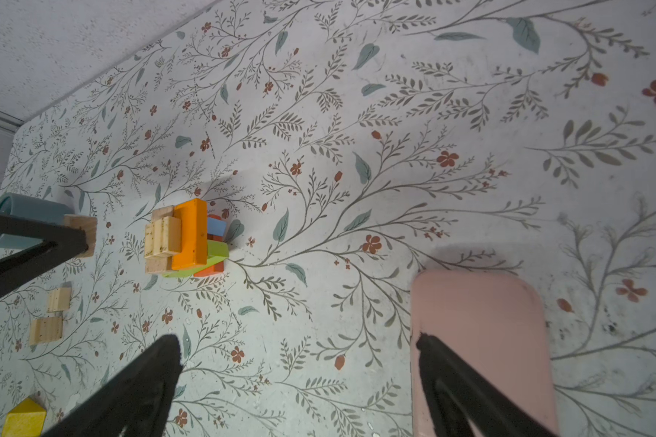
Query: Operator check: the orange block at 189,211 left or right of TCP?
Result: Pretty sure it's left.
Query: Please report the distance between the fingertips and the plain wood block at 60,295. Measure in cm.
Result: approx 44.6 centimetres
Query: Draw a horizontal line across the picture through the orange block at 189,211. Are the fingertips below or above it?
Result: In the picture, the fingertips are below the orange block at 189,211.
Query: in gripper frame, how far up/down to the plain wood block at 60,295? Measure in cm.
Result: The gripper should go 18.2 centimetres down.
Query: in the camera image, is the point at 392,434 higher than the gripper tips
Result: No.
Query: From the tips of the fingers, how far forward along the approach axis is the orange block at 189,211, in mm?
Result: Looks like 144 millimetres.
